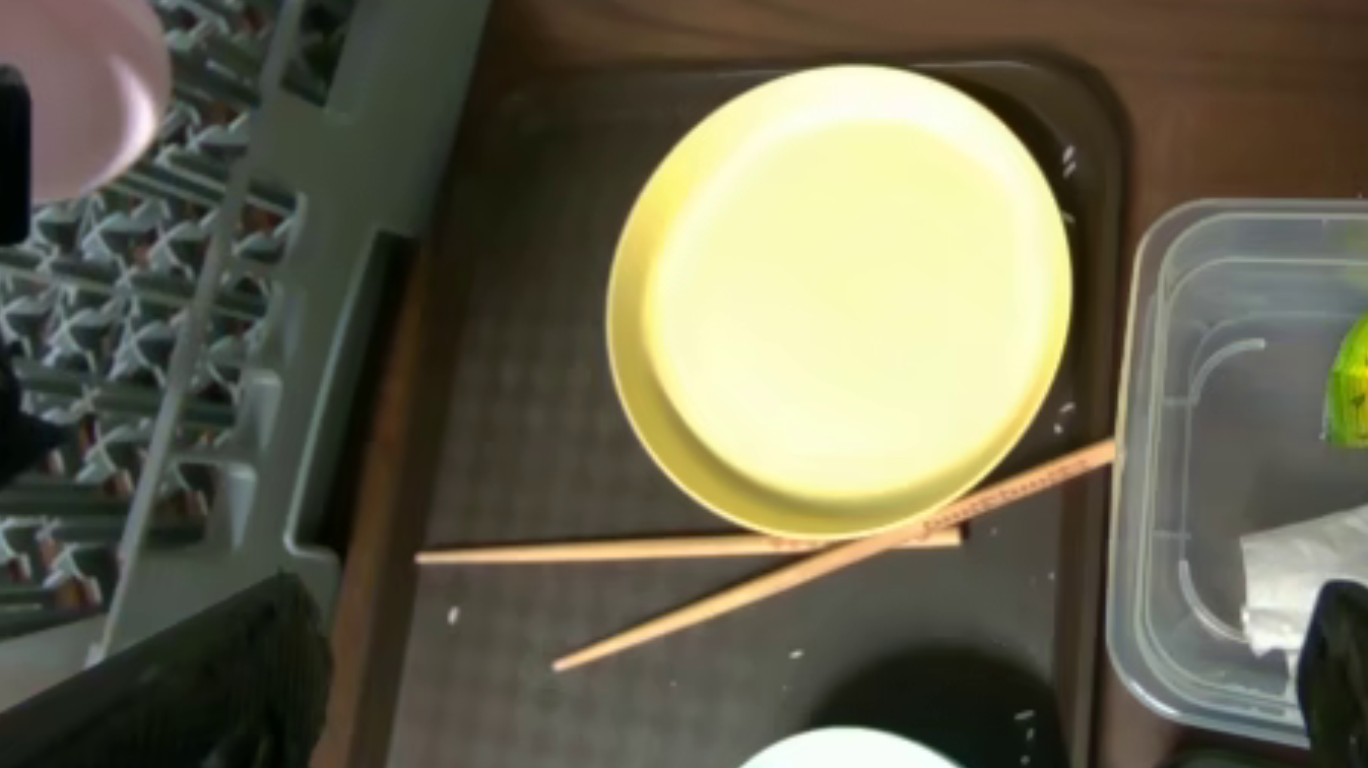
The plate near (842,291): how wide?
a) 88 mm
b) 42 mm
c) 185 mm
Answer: c
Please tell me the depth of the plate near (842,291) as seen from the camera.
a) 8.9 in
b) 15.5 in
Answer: b
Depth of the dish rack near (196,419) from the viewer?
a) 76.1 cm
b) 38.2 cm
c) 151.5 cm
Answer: b
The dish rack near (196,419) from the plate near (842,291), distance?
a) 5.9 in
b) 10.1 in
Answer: b
